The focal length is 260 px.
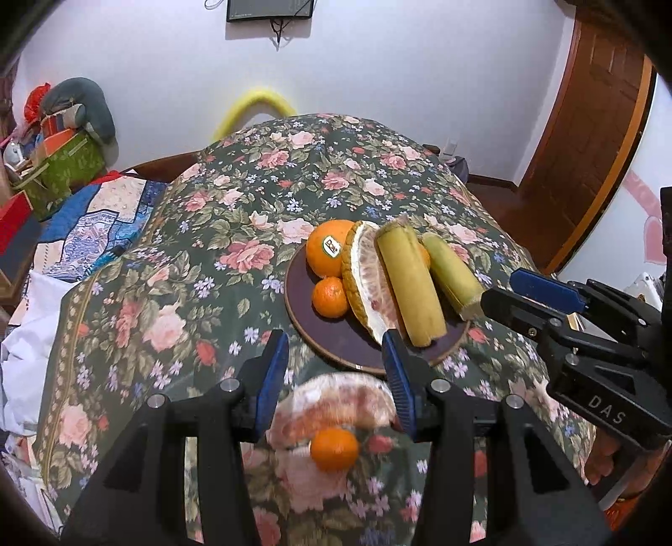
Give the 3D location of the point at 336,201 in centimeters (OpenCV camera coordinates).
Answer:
(-0.1, -10.5, 38.3)

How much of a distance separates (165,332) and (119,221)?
635mm

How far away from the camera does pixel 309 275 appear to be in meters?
0.265

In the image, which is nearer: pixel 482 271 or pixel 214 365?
pixel 214 365

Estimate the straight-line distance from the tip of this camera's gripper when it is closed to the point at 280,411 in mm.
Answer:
83

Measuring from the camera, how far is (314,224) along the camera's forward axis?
0.351 meters

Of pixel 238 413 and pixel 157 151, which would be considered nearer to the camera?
pixel 238 413

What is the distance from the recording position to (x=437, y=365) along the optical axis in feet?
0.705

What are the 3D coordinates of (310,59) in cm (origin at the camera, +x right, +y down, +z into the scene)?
(-13.5, -106.0, 97.0)

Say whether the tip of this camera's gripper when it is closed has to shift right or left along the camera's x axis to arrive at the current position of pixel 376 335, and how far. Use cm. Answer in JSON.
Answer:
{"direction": "right", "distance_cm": 3.3}

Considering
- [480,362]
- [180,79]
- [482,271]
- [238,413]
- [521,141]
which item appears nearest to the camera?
[238,413]

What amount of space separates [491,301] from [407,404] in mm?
87

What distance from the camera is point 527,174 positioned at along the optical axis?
1678 millimetres

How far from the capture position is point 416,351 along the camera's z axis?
0.216 meters

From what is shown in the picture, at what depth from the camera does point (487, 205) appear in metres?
1.640

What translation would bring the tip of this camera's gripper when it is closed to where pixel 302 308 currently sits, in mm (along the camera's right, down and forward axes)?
(-32, 0, 104)

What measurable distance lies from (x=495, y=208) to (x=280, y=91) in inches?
65.16

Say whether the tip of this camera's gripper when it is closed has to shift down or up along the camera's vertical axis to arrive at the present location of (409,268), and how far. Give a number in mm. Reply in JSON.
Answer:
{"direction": "up", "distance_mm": 37}

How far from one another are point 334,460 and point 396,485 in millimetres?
56

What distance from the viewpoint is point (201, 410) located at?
6.4 cm

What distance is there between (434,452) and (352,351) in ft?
0.532

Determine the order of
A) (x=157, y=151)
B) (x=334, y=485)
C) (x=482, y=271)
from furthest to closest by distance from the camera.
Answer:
(x=157, y=151) → (x=482, y=271) → (x=334, y=485)

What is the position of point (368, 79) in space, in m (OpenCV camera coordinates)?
(0.168, -1.034, 1.108)

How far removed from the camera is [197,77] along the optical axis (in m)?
0.874

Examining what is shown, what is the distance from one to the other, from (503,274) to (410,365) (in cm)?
32.3

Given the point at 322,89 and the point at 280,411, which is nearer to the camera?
the point at 280,411

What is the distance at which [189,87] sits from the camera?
2.951 feet
